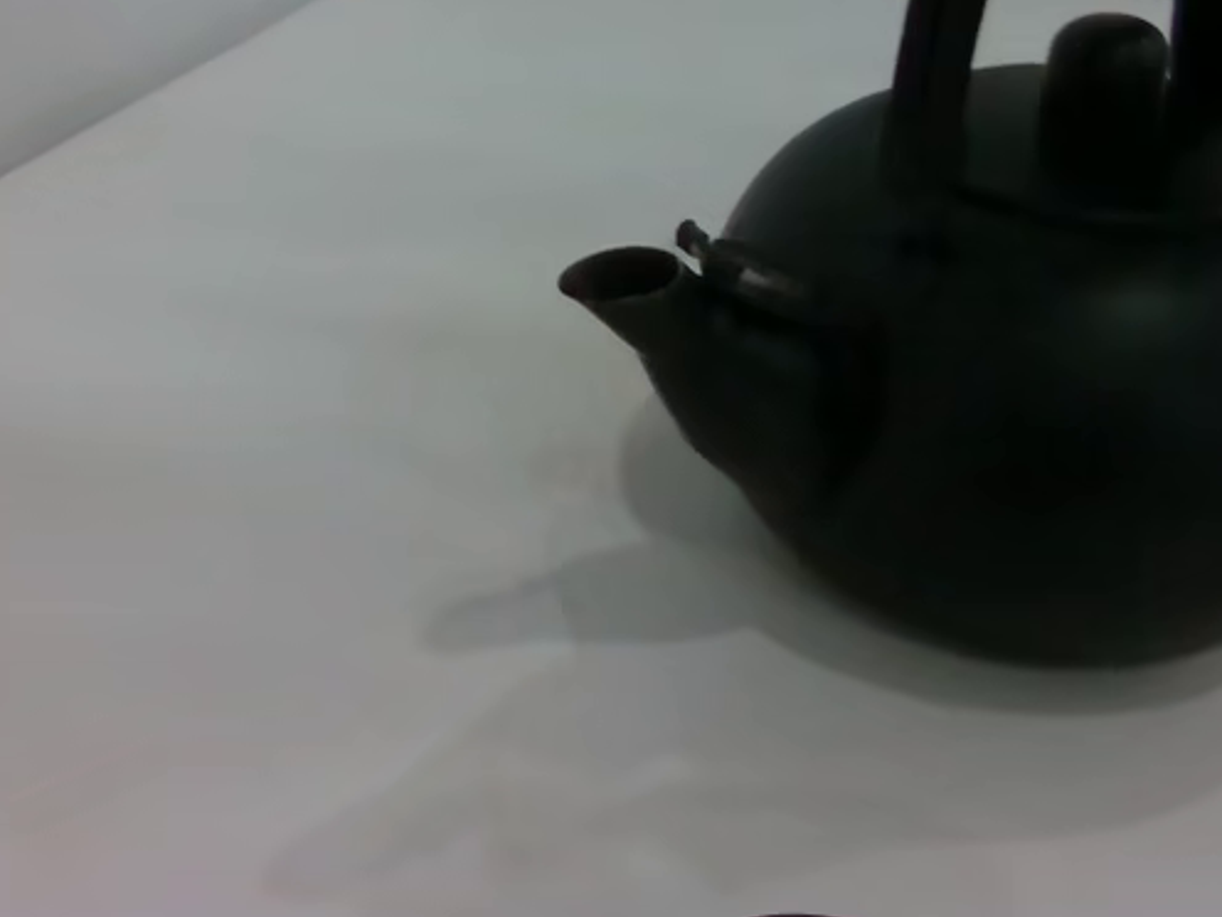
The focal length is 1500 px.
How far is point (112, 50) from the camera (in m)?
0.552
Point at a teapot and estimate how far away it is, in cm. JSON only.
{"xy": [967, 343], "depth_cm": 25.7}
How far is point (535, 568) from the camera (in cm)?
31.7
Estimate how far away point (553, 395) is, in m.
0.377
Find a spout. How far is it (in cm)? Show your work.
Pixel: (639, 289)
Edge pixels: (596, 256), (693, 333)
Size in pixels = √((693 − 596)² + (333 − 256)²) = 124 px
True size ≈ 2.0 cm
Distance from the camera = focal length × true size ÷ size in pixels = 1500 × 2.0 ÷ 124 = 24.2 cm
